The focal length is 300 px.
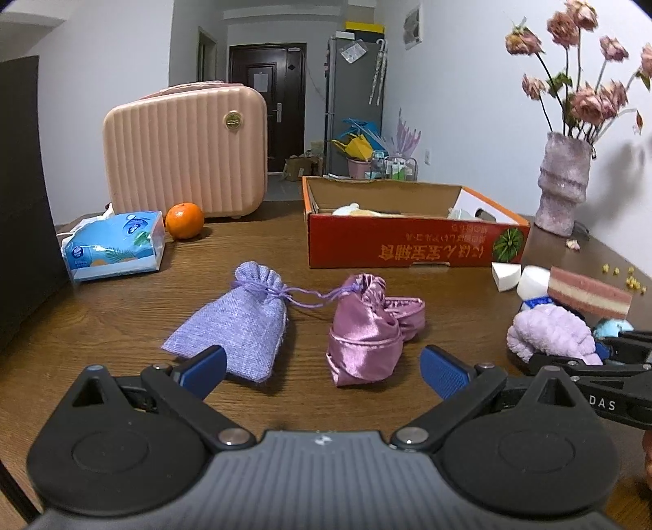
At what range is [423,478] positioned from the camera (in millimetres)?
45

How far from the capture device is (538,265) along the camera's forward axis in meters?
0.423

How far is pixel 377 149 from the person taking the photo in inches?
97.03

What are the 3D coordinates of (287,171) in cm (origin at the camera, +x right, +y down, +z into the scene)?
(-52.6, -143.8, 412.9)

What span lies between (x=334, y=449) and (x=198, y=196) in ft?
1.695

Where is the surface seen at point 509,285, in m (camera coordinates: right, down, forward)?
(0.240, 0.016, 0.345)

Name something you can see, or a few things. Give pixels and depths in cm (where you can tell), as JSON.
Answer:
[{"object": "tissue pack", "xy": [114, 247], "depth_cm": 32.1}, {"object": "pink satin pouch", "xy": [365, 336], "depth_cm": 20.8}, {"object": "lavender drawstring pouch", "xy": [241, 320], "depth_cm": 23.0}, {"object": "black panel", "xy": [25, 204]}, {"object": "pink suitcase", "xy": [188, 149], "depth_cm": 44.7}]

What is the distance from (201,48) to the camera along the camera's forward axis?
9.074 ft

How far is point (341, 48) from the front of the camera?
2.407 metres

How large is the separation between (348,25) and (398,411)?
11.376 feet

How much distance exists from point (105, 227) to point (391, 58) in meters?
2.914

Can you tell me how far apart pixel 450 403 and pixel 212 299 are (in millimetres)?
289

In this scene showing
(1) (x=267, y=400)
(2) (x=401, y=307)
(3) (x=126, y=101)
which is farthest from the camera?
(3) (x=126, y=101)

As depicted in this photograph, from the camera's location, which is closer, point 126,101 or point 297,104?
point 126,101

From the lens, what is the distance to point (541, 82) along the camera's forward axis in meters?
0.472

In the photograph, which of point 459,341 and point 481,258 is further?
point 481,258

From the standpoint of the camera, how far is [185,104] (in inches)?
16.06

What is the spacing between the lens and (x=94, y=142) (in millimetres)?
2110
